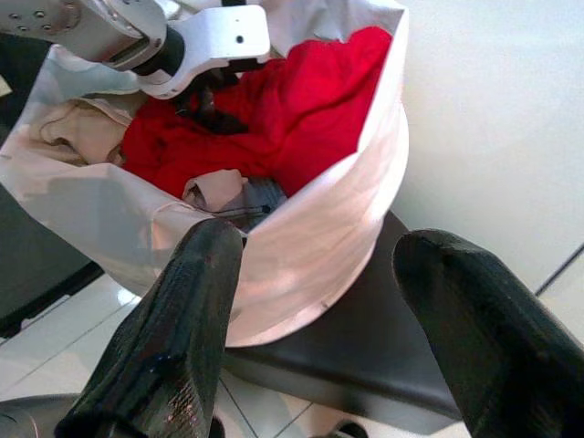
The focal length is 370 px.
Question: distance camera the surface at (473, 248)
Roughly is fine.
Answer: approx. 0.08 meters

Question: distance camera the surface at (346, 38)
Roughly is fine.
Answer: approx. 0.41 meters

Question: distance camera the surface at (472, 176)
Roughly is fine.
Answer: approx. 0.48 meters

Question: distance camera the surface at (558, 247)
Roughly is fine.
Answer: approx. 0.43 meters

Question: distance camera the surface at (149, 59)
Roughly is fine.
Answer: approx. 0.27 meters

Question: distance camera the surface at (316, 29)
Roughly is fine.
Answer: approx. 0.42 meters

